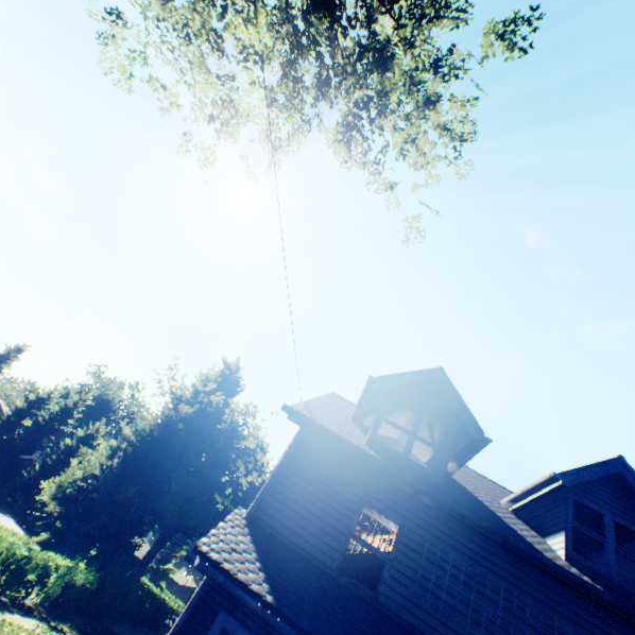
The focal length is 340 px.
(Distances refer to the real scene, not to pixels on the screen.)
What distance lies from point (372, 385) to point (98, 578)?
23600 mm

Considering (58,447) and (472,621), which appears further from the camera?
(58,447)

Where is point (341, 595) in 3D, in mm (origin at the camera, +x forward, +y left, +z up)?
(6264, -446, -5144)

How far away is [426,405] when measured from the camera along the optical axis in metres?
9.93

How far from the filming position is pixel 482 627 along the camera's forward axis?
253 inches

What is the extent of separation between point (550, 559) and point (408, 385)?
16.0ft

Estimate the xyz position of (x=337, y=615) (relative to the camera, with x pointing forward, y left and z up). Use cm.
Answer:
(574, -34, -506)

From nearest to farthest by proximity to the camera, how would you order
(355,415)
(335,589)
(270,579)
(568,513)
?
(270,579)
(335,589)
(568,513)
(355,415)

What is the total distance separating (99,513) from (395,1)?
4060 centimetres

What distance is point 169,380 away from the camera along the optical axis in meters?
39.5

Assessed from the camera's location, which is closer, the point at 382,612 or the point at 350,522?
the point at 382,612

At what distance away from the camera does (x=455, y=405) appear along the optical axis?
944cm

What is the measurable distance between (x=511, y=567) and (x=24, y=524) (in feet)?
155

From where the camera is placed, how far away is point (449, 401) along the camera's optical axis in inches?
377

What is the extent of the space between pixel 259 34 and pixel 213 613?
10463 millimetres

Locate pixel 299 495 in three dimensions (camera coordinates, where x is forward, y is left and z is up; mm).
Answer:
(7609, 386, -4007)

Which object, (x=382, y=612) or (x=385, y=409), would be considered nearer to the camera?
(x=382, y=612)

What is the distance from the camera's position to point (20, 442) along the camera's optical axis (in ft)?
140

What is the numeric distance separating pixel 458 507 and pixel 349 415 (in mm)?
4837

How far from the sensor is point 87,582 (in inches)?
795

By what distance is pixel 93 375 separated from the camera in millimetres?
64808

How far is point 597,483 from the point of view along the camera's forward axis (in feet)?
29.4

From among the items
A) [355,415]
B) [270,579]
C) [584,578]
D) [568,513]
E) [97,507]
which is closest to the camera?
[270,579]
